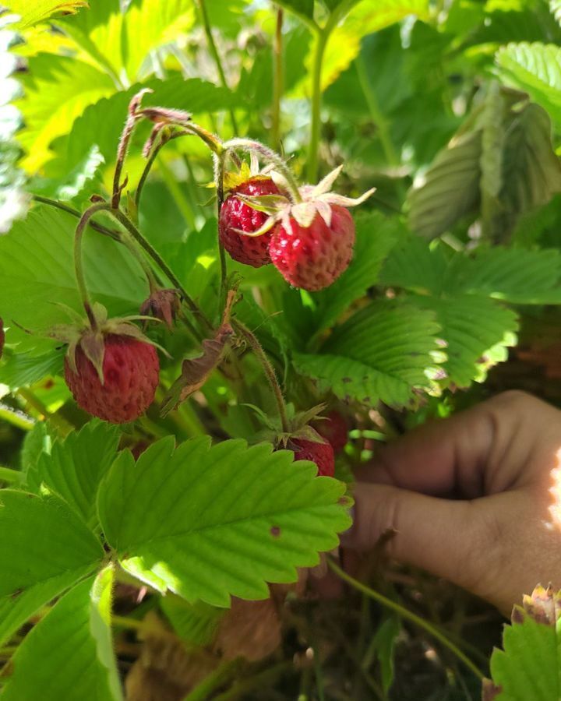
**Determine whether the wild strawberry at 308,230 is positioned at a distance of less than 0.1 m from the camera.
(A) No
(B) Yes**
A

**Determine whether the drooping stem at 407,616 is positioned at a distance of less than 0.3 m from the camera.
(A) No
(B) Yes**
B

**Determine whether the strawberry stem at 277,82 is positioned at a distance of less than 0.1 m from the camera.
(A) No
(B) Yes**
A

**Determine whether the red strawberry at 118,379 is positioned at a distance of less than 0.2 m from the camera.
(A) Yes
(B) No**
A

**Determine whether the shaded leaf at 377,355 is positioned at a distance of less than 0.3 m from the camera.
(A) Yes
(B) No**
A

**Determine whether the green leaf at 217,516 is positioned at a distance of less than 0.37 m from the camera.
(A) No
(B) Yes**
B

